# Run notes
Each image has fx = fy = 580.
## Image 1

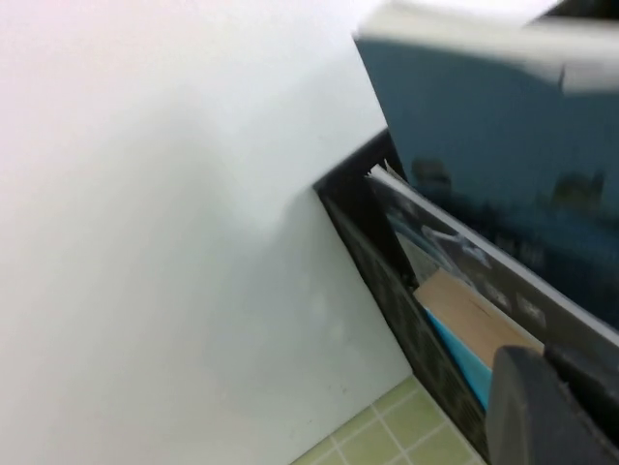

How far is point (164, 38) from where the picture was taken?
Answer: 40.2 cm
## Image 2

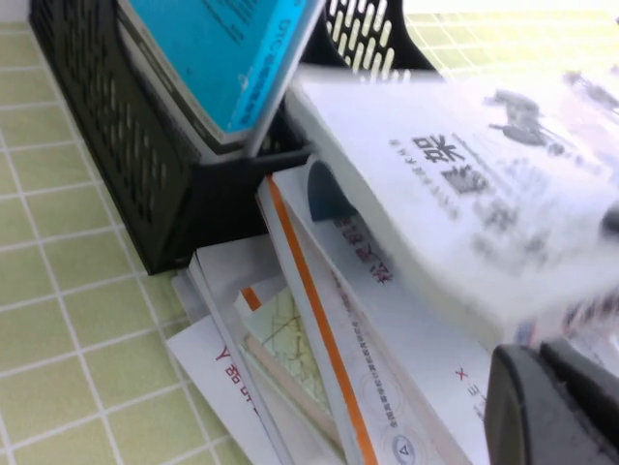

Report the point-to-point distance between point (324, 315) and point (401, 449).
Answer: 6.9 cm
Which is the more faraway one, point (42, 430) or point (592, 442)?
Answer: point (42, 430)
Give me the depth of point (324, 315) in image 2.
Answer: 28.1 cm
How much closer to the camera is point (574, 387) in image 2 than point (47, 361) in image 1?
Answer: 36.7 cm
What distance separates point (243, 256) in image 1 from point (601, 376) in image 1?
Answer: 40.3 cm
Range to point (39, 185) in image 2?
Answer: 35.8 cm
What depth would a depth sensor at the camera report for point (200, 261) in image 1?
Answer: 47.5 cm
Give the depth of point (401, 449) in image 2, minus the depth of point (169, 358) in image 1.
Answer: -23.8 cm
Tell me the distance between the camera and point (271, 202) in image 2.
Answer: 30.9 cm
